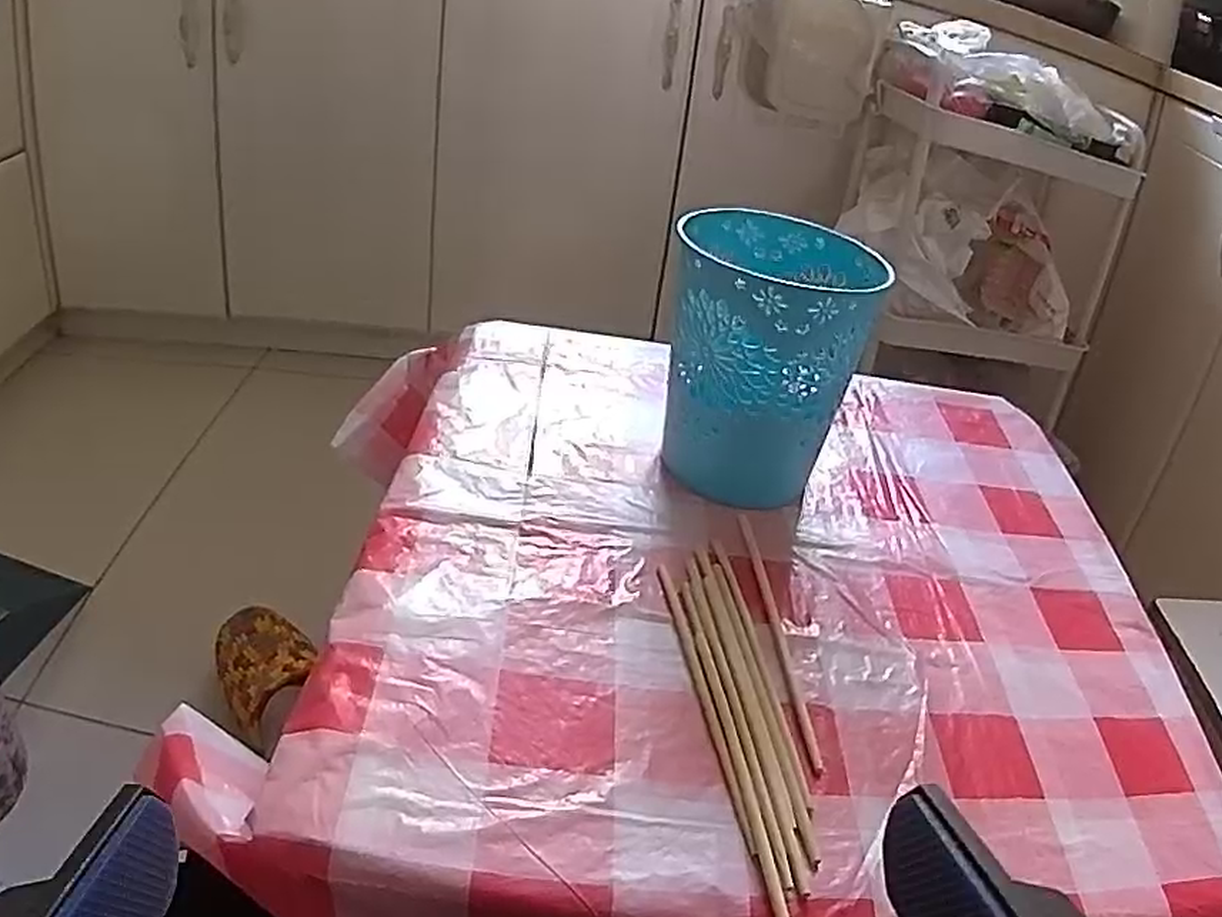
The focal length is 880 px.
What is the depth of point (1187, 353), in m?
0.957
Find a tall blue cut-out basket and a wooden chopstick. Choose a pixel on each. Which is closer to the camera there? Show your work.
Tall blue cut-out basket: pixel (781, 299), depth ≈ 44.2 cm
Wooden chopstick: pixel (804, 724), depth ≈ 40.0 cm
Compare the depths: 40.0 < 44.2
Closer to the camera: wooden chopstick
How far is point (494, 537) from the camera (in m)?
0.493
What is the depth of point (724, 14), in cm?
105.5
